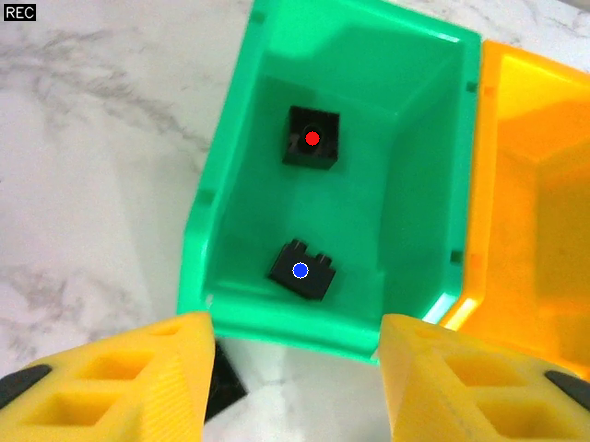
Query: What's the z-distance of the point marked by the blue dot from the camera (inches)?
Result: 7.6 inches
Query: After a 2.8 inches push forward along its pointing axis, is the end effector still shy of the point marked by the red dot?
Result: Yes
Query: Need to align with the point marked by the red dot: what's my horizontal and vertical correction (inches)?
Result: Right by 0.3 inches; up by 0.2 inches
